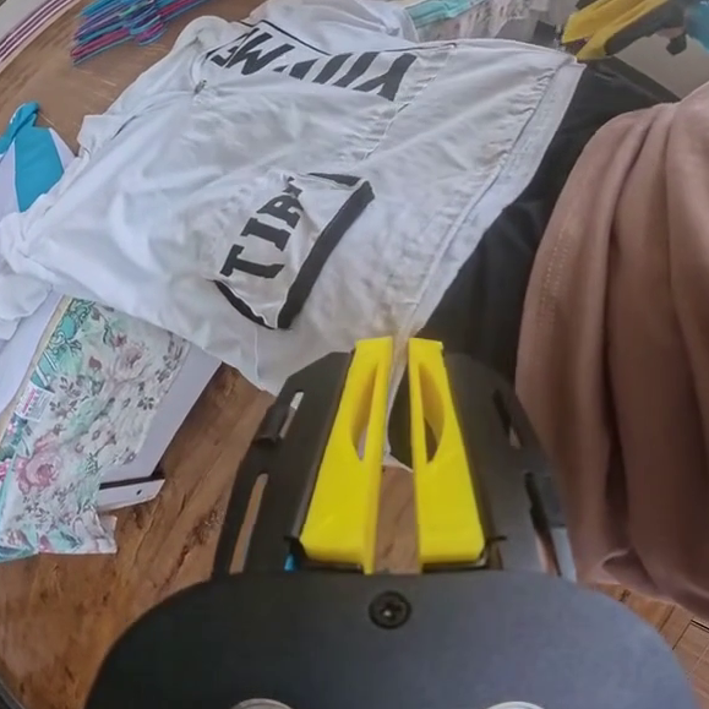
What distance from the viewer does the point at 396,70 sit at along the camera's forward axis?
0.947 feet

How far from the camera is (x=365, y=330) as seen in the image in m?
0.18

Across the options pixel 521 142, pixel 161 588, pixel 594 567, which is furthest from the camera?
pixel 161 588

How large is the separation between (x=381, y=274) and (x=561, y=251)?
0.321ft

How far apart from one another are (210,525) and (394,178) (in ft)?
2.78

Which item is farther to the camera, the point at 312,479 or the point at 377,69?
the point at 377,69

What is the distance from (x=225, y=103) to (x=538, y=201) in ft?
1.20

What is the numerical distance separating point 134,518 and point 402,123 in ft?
3.42

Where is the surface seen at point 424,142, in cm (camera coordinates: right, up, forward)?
(5.0, 16.5, 23.4)

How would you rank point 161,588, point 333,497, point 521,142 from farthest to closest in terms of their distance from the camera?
point 161,588, point 521,142, point 333,497

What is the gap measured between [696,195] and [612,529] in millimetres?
164

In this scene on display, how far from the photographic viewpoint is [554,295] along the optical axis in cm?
15.0

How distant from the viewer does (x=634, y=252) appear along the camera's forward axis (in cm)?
11.9

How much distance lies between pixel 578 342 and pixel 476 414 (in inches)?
3.48

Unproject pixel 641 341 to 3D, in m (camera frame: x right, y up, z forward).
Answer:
(0.119, 0.004, 0.112)

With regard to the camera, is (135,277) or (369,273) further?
(135,277)

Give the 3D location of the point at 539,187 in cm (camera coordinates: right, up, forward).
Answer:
(11.4, 10.5, 18.1)

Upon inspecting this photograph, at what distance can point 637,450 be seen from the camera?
0.370ft

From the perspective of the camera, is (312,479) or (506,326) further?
(506,326)

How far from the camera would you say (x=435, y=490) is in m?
0.07

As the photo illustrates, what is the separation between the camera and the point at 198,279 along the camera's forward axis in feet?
0.90

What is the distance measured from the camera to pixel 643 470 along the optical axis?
110 mm

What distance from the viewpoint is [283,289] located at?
0.702 ft
